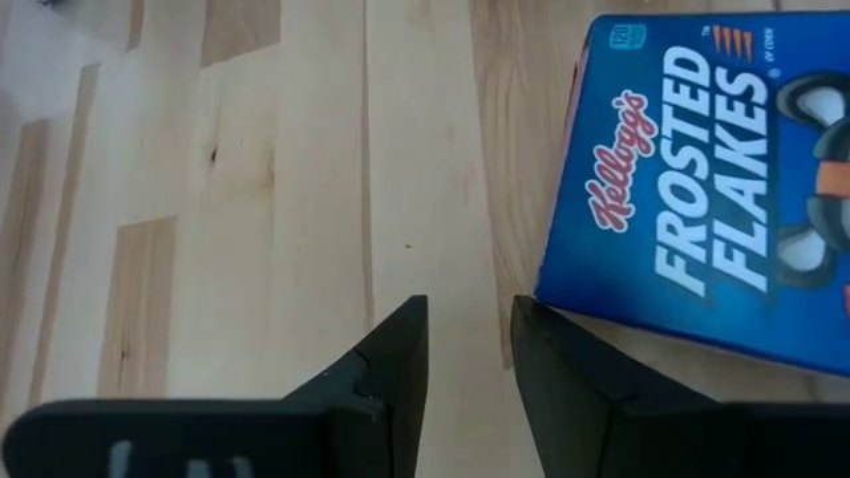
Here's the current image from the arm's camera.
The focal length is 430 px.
The distance from the fingertips to the dark blue cereal box @ (697,250) is 52mm.
